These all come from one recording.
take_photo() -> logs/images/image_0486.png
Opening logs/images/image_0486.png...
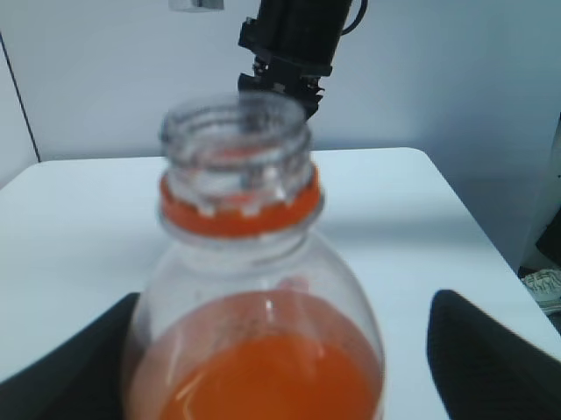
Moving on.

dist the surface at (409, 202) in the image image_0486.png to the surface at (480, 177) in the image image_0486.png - 0.230 m
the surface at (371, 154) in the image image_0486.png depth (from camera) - 0.624 m
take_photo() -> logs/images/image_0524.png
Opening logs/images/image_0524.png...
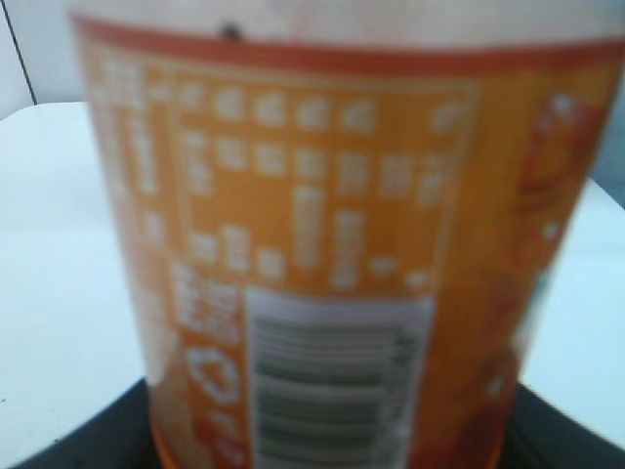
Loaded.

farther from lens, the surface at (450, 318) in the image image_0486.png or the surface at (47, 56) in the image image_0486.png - The surface at (47, 56) in the image image_0486.png
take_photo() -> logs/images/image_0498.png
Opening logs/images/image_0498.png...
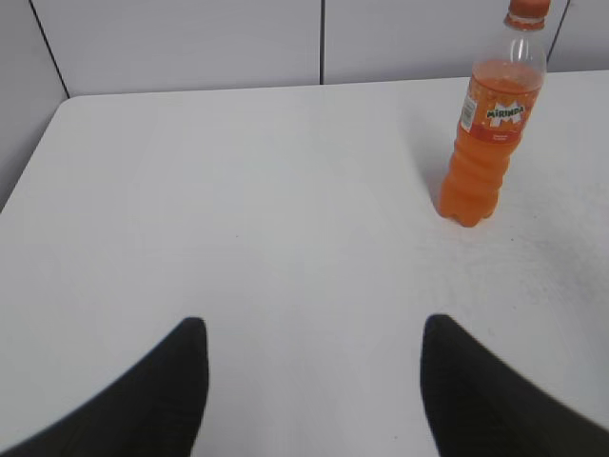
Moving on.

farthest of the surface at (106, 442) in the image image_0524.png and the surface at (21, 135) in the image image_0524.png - The surface at (21, 135) in the image image_0524.png
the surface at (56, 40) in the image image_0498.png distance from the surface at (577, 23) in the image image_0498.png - 0.772 m
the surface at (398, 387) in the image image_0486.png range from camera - 0.282 m
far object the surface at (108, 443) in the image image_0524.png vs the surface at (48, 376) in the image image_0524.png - The surface at (48, 376) in the image image_0524.png
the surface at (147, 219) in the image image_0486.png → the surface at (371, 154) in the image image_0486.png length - 0.325 m
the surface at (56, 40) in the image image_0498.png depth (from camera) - 0.667 m
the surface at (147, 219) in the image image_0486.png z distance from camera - 0.479 m
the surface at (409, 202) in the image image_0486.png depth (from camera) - 0.500 m
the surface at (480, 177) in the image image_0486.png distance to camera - 0.664 m
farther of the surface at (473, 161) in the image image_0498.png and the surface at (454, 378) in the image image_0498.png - The surface at (473, 161) in the image image_0498.png
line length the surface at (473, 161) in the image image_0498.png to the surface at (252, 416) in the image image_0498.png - 0.308 m
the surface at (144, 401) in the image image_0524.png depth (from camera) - 0.085 m
